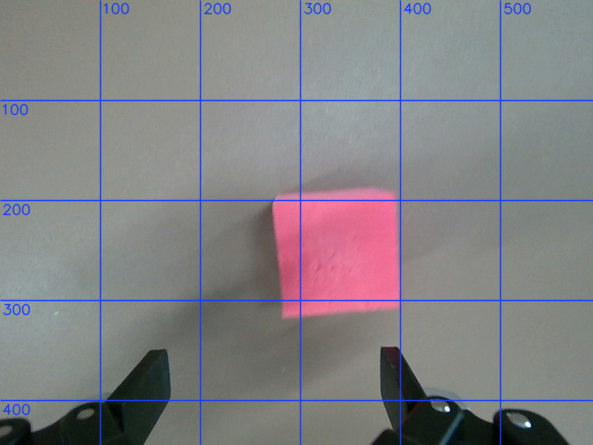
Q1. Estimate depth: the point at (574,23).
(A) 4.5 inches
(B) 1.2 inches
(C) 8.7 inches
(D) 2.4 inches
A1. C

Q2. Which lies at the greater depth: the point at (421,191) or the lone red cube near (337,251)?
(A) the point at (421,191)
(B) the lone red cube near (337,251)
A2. A

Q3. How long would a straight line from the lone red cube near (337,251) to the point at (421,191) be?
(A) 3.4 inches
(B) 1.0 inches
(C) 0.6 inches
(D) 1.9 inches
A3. A

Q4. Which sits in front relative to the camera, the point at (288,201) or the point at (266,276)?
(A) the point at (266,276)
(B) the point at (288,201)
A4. B

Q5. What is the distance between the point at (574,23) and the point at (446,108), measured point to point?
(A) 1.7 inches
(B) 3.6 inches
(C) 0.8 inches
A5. B

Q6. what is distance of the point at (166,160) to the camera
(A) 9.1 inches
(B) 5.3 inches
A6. A

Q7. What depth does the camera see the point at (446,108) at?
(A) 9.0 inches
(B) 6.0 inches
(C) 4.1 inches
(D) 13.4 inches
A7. A

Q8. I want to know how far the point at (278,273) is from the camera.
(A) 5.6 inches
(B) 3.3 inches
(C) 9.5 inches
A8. C

